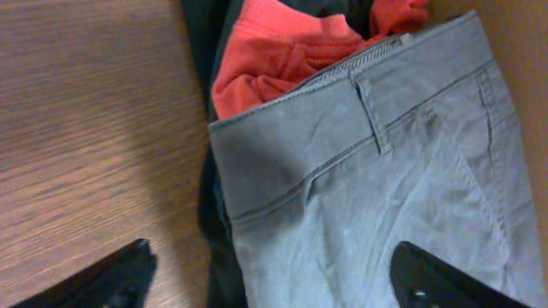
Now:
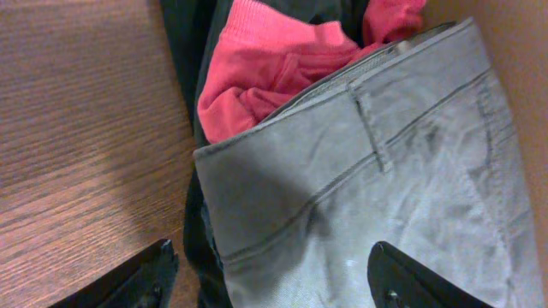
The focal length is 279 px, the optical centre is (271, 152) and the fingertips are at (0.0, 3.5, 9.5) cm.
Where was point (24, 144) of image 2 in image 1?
[62, 122]
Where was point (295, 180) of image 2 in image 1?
[296, 155]
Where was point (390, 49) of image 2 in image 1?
[392, 40]
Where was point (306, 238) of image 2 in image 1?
[306, 206]
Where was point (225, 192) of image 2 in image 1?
[234, 159]
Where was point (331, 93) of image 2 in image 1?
[332, 79]
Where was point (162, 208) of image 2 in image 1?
[178, 184]
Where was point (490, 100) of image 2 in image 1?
[491, 91]
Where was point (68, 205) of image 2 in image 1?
[98, 178]
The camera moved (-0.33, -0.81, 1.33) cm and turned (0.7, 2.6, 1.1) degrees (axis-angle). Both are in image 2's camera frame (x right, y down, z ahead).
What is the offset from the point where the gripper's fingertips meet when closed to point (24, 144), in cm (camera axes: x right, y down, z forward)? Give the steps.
In image 1: (62, 122)
Lens distortion: small
Corrected for the turn = (62, 122) rotated by (-0.7, -2.6, -1.1) degrees = (41, 129)
Shift in x = 41 - 24 = 17 px
Pixels from centre = 41 - 271 = -230 px
Depth = (focal length · move right - pixels from centre · move ahead) / shift = (279 · (-0.33) - (-230) · 1.33) / 17 = (-92.07 - (-305.9)) / 17 = 213.83 / 17 = 12.6 cm
Right of the camera ≈ -11.3 cm
Down from the camera ≈ -0.4 cm
Offset = (right, down, depth) - fingertips = (-11.3, -0.4, 12.6) - (0.0, 3.5, 9.5) = (-11.3, -3.9, 3.1) cm
Between the fingers? no
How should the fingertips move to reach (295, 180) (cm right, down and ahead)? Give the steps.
In image 1: (296, 155)
Lens distortion: small
Corrected for the turn = (296, 155) rotated by (-0.7, -2.6, -1.1) degrees = (283, 158)
Shift in y = 158 - 180 = -22 px
Pixels from centre = 158 - 152 = 6 px
Depth = (focal length · move down - pixels from centre · move ahead) / shift = (279 · (-0.81) - 6 · 1.33) / (-22) = (-225.99 - 7.98) / (-22) = -233.97 / (-22) = 10.6 cm
Right of the camera = (x - centre x) · depth / focal length = (295 - 271) · 10.6 / 279 = 0.9 cm
Down from the camera = (y - centre y) · depth / focal length = (180 - 152) · 10.6 / 279 = 1.1 cm
Offset = (right, down, depth) - fingertips = (0.9, 1.1, 10.6) - (0.0, 3.5, 9.5) = (0.9, -2.4, 1.1) cm
Between the fingers? no
